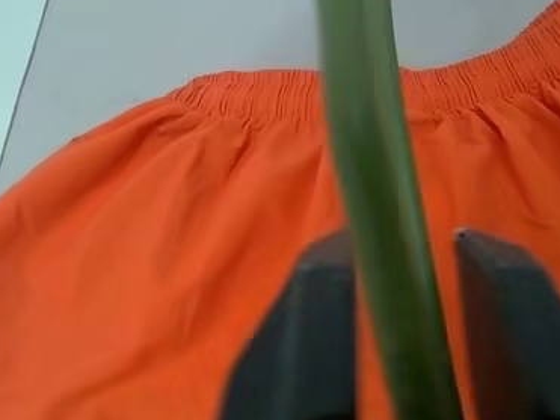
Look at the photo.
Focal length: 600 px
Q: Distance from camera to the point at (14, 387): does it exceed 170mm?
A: yes
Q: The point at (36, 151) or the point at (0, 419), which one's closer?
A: the point at (0, 419)
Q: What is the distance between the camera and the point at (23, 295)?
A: about 259mm
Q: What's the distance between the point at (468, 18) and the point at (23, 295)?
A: about 240mm
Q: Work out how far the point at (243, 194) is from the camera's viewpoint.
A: about 253mm
